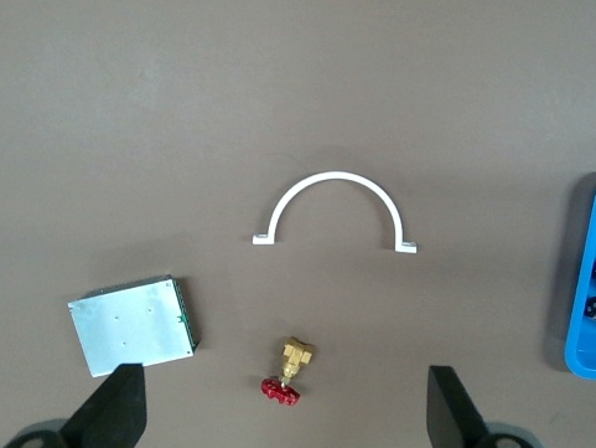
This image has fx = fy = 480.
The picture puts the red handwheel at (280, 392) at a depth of 602 millimeters.
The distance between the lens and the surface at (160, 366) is 635 millimeters.
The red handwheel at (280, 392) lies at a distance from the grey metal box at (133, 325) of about 198 millimeters.
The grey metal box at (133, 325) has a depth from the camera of 588 millimeters.
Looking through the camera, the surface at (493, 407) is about 637 millimeters away.
